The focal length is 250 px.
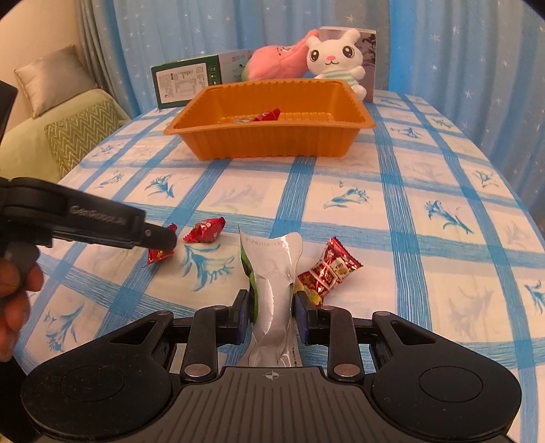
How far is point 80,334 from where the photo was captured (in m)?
0.165

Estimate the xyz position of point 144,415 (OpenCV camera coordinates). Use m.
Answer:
(-0.026, 0.037, 0.038)

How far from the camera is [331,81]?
397 millimetres

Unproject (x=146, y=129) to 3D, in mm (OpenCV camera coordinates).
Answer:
(-276, -235, 479)

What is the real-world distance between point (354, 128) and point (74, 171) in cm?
49.9

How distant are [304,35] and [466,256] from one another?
84.2cm

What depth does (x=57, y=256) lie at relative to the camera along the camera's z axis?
23.3cm

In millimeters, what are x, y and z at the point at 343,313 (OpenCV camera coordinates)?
(27, 29, 90)

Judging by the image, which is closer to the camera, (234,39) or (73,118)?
(234,39)

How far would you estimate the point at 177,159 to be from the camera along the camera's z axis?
0.362m

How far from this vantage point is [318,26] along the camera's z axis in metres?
0.623

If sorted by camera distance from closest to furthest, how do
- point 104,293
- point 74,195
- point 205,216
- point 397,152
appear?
point 74,195
point 104,293
point 205,216
point 397,152

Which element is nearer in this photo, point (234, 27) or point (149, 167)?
point (149, 167)

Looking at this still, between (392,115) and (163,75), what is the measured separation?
1.841 ft

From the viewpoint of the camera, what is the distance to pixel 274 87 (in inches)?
16.26

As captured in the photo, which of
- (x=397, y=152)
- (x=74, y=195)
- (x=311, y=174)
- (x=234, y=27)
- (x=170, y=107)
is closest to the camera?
(x=74, y=195)

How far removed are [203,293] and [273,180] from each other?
0.536 feet

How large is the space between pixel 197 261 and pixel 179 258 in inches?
0.77

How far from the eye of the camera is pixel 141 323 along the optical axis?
3.04 inches

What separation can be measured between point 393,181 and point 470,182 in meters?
0.137

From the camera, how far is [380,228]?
234mm

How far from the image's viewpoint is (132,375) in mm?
50

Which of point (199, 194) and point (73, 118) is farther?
point (73, 118)
